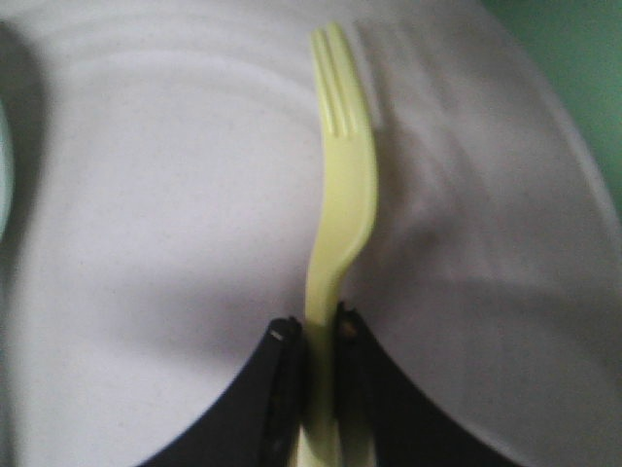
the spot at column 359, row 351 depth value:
9.3 cm
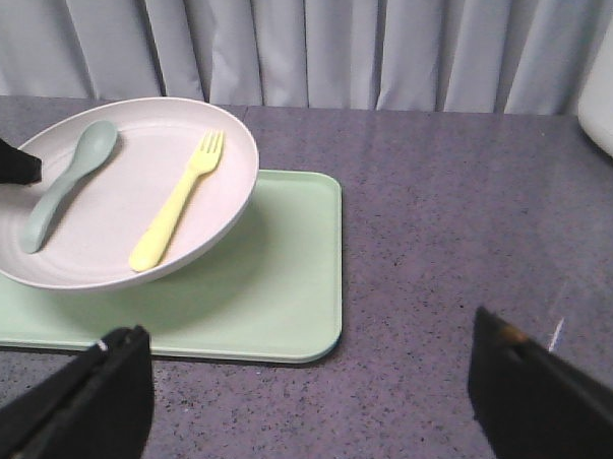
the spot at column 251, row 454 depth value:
31.1 cm
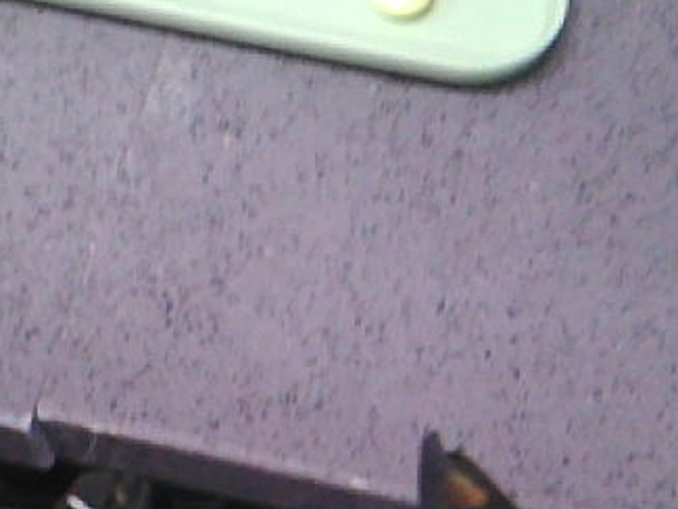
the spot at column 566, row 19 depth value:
38.0 cm
